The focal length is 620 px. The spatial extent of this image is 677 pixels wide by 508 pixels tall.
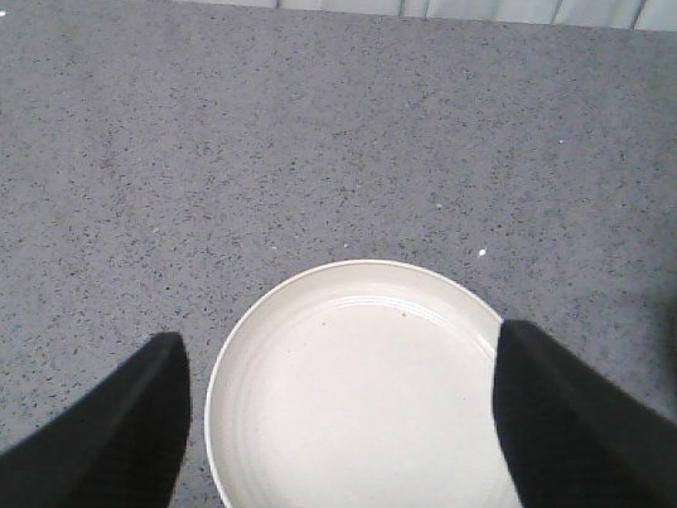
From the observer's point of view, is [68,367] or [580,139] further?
[580,139]

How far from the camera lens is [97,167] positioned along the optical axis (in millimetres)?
501

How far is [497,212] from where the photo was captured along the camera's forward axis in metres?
0.486

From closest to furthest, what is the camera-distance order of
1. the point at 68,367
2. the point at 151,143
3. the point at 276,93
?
the point at 68,367, the point at 151,143, the point at 276,93

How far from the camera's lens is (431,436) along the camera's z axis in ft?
1.225

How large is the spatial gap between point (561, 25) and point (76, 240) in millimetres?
506

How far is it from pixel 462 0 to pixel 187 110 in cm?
29.7

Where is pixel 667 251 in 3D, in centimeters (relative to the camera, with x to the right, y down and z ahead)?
(24.3, -0.2, 46.9)

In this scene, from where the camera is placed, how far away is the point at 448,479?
1.180 ft

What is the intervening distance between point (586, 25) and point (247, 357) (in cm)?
49.4

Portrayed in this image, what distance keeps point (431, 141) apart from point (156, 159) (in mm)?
229

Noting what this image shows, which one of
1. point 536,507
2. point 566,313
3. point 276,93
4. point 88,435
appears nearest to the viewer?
point 88,435

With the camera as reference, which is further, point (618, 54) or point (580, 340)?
point (618, 54)

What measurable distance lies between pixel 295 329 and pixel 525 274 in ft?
0.561

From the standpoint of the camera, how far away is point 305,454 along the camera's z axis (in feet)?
1.202

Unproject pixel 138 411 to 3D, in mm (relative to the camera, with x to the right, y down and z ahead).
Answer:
(-29, 23, 94)

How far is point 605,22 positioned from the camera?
2.069 feet

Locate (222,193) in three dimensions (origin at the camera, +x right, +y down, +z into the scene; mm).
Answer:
(-91, -47, 489)

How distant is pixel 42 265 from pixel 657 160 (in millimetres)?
488

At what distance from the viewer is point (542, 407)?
9.9 centimetres

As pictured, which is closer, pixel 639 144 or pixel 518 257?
pixel 518 257

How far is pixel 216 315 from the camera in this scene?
426 mm

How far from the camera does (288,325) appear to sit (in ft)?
1.342
